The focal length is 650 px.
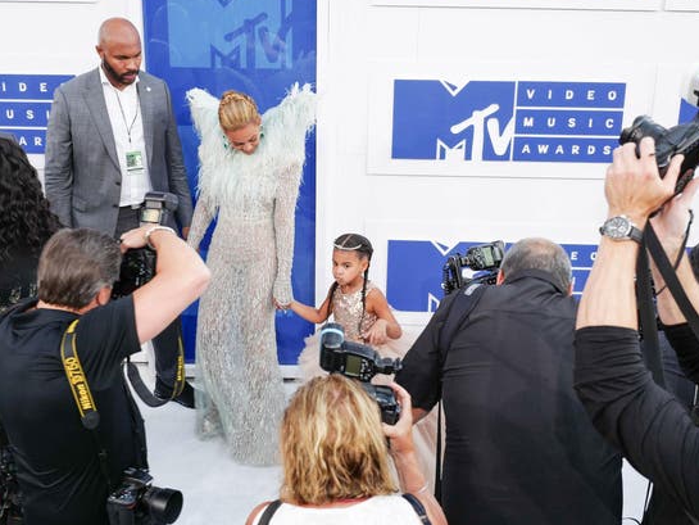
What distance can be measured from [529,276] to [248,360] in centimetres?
182

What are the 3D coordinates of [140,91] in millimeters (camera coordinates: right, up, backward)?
(-1054, 859, -3258)

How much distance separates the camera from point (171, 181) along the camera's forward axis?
3.48 m

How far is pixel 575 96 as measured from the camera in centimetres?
375

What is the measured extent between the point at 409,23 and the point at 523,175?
1.08m

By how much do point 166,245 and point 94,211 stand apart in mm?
1793

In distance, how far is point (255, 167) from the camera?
3.09 metres

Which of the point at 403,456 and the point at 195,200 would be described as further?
the point at 195,200

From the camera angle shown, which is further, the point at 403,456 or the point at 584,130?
the point at 584,130

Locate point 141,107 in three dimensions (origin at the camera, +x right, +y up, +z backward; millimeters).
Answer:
(-1045, 780, -3250)

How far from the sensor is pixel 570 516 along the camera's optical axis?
1611 millimetres

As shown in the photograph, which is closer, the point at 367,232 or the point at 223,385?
the point at 223,385

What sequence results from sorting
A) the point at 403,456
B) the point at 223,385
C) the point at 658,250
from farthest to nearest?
the point at 223,385 > the point at 403,456 > the point at 658,250

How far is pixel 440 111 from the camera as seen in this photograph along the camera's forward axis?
12.3 ft

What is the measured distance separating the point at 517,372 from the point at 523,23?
105 inches

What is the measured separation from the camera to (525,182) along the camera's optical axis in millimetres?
3881

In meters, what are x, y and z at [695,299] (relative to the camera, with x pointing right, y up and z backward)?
(0.61, -0.07, -1.17)

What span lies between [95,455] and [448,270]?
52.4 inches

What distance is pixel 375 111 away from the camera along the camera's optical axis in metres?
3.75

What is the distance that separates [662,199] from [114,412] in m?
1.34

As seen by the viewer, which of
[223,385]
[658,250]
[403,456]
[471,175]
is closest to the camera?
[658,250]

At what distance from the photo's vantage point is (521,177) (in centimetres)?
387

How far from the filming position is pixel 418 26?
3677 mm
